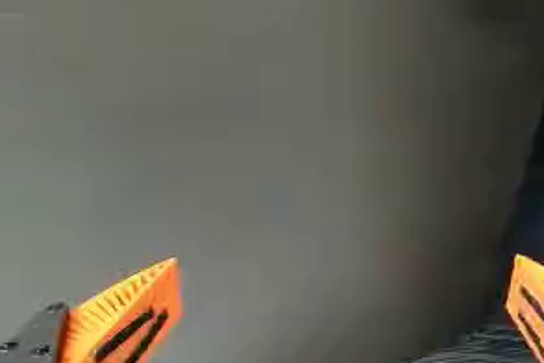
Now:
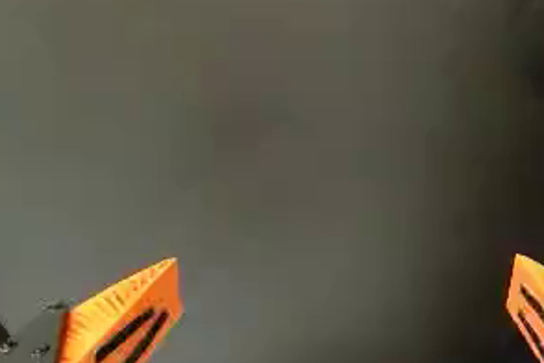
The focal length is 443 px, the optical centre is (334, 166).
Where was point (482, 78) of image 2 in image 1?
[417, 18]
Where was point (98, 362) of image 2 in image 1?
on the gripper
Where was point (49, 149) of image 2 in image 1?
out of view
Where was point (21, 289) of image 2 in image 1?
out of view
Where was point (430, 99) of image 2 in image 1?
[361, 52]
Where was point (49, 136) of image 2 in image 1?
out of view
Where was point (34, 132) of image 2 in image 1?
out of view
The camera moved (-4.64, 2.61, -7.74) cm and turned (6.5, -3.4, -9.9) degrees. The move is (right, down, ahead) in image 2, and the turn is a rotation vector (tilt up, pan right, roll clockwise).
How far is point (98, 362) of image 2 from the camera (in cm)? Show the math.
In image 1: it moves with the camera, so can't triangulate
Estimated depth ≈ 13.2 cm
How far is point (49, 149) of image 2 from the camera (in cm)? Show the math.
In image 1: out of view, so can't triangulate
Estimated depth ≈ 49.4 cm
